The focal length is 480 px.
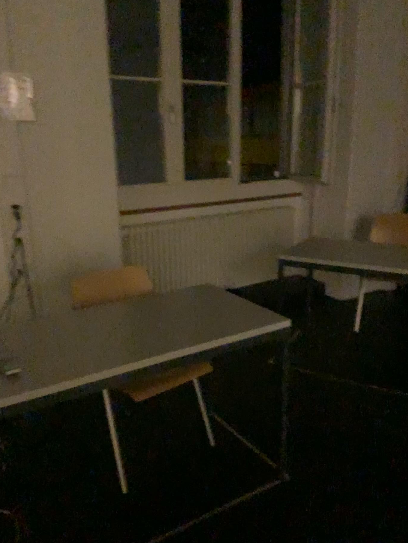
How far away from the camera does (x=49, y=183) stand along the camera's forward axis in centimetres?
266

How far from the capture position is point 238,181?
4.07 metres

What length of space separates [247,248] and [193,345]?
95.4 inches

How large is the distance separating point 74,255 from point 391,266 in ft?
6.07

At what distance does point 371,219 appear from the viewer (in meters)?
4.22

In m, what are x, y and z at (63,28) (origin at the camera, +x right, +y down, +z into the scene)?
(-0.74, -1.28, 2.52)

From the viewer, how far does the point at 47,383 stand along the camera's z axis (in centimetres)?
145

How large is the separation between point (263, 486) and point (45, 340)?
1.09 metres

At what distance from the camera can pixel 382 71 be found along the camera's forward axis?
3958 mm

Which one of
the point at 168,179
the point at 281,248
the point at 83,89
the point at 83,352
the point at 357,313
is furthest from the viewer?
the point at 281,248

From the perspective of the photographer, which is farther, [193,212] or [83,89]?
[193,212]

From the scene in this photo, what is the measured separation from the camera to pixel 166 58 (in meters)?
3.45

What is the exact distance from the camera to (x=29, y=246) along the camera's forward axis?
261cm

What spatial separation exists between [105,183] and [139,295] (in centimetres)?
86

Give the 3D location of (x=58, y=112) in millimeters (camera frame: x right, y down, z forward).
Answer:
(-789, -868, 2607)

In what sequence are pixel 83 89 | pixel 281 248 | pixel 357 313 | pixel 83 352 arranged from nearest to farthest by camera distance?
pixel 83 352
pixel 83 89
pixel 357 313
pixel 281 248

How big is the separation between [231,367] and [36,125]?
181 centimetres

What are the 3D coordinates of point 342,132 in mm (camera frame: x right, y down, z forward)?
(1136, -1149, 3956)

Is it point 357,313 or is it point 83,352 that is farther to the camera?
point 357,313

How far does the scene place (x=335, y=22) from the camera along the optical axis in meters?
3.79

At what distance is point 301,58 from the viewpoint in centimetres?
409

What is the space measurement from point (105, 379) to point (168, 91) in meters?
2.58

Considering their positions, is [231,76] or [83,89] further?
[231,76]
